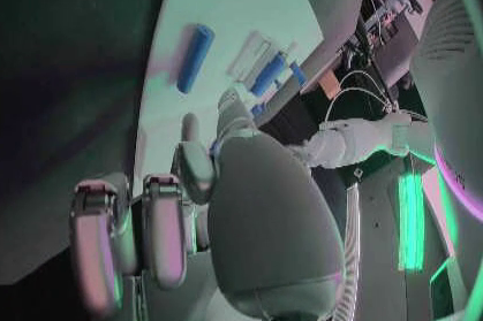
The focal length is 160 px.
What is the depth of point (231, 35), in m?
0.133
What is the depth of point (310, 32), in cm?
23.2
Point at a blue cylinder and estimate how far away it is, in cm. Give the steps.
Location: (202, 38)
Endpoints: (182, 92), (207, 26)
Apparent size = sqrt((207 - 182)^2 + (92 - 26)^2) = 71 px
Real size ≈ 5.1 cm
Depth = focal length * real size / apparent size = 160 * 5.1 / 71 = 11.5 cm
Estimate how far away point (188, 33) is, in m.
0.103
